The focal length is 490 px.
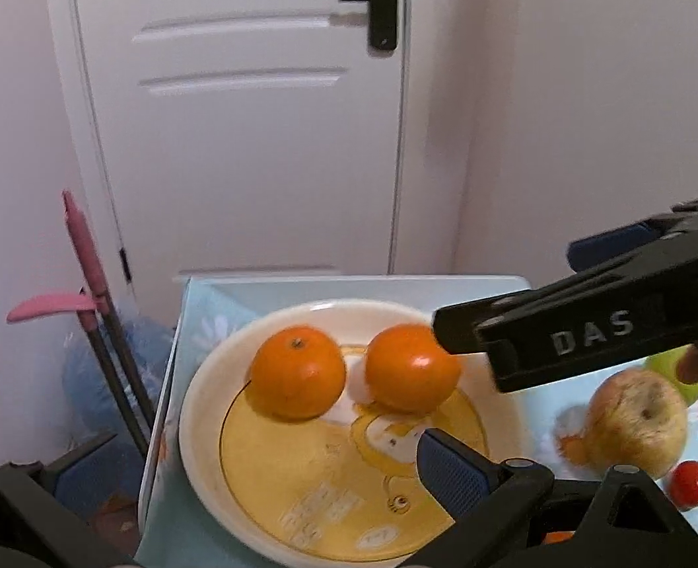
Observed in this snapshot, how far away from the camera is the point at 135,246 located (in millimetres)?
1291

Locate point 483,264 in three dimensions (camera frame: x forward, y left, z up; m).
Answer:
(1.227, -0.344, 0.053)

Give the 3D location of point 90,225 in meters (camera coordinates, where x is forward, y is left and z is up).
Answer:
(1.205, 0.695, 0.172)

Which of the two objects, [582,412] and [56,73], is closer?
[582,412]

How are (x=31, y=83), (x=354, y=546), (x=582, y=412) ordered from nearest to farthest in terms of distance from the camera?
1. (x=354, y=546)
2. (x=582, y=412)
3. (x=31, y=83)

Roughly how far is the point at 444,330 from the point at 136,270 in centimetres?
132.0

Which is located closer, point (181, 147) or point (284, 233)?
point (181, 147)

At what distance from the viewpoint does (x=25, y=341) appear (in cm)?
83.9

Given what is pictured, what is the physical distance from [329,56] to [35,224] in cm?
76.4

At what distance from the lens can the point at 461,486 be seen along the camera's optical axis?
0.11 m

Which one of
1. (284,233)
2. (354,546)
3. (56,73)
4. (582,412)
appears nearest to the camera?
(354,546)

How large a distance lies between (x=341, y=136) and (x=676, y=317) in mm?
1154

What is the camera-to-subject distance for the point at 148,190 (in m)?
1.20

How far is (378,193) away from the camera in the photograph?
129.6 centimetres

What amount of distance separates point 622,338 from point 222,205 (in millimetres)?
1237

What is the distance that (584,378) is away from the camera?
34.9 centimetres

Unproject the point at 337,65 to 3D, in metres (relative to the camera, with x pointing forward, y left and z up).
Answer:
(1.085, 0.013, 0.515)

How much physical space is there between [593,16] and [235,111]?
826mm

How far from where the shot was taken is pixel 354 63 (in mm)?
1086

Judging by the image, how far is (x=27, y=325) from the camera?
856 mm

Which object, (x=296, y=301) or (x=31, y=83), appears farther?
(x=31, y=83)

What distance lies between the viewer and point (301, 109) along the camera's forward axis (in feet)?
3.73

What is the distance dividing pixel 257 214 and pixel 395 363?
1064 mm
